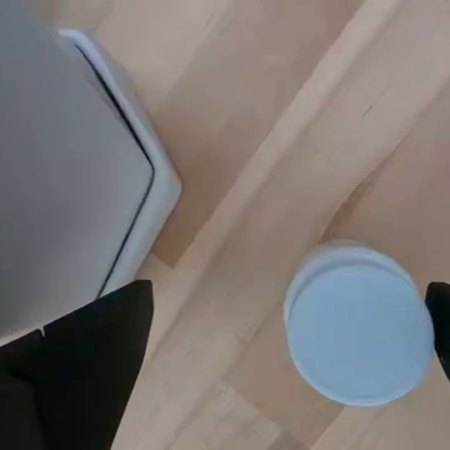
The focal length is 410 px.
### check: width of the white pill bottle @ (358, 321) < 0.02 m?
No

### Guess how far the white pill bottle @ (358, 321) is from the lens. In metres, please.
Roughly 0.100 m

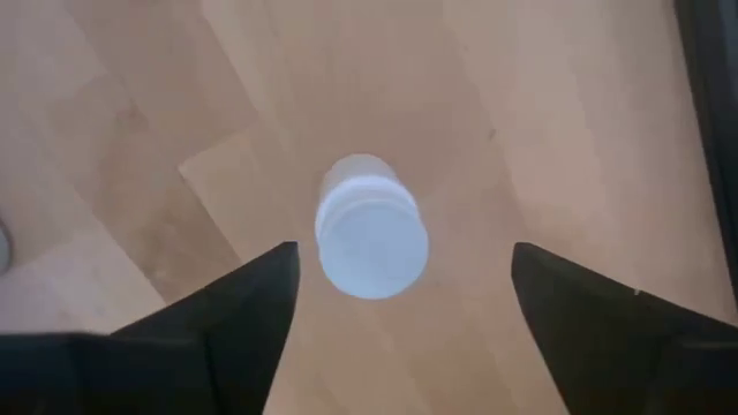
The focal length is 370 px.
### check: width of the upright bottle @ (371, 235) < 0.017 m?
No

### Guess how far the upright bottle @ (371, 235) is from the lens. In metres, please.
Roughly 0.120 m

